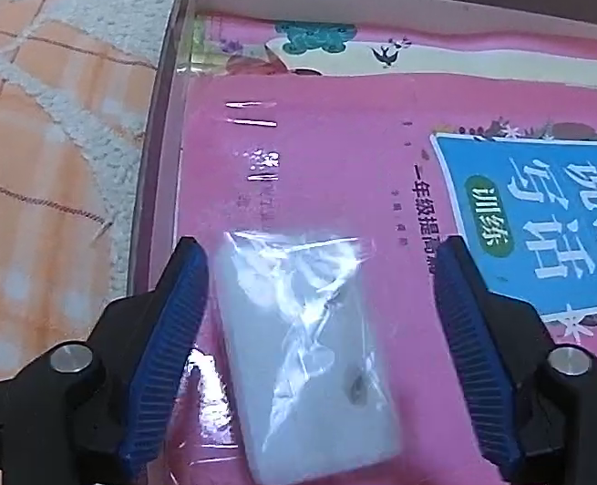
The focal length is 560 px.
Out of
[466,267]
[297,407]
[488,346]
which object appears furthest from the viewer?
[297,407]

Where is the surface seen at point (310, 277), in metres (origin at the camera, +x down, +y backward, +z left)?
(0.009, -0.148, -0.003)

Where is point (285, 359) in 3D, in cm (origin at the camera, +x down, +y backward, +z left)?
(2.9, -13.6, 0.3)

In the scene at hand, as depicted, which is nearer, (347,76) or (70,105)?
(70,105)

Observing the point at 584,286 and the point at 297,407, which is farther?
the point at 584,286

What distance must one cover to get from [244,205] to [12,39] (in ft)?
0.415

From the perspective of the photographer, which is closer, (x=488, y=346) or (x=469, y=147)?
(x=488, y=346)

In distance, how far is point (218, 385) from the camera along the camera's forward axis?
143 mm

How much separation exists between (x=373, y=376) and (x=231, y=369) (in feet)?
0.114

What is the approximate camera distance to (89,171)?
175 mm

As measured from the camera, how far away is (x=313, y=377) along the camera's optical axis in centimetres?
13.5

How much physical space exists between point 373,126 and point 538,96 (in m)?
0.092

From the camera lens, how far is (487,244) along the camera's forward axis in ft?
0.605

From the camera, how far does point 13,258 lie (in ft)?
0.500

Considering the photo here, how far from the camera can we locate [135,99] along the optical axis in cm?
19.8

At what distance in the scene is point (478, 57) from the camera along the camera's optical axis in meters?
0.247

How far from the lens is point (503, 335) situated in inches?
3.40

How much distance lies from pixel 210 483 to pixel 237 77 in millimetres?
151

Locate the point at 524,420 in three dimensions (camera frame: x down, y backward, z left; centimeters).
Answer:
(2.6, -7.2, -3.1)

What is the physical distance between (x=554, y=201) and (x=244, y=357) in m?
0.133

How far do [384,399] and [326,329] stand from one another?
23 mm

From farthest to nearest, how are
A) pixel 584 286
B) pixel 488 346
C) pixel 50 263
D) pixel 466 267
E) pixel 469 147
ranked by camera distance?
pixel 469 147
pixel 584 286
pixel 50 263
pixel 466 267
pixel 488 346

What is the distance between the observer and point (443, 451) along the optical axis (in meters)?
0.142
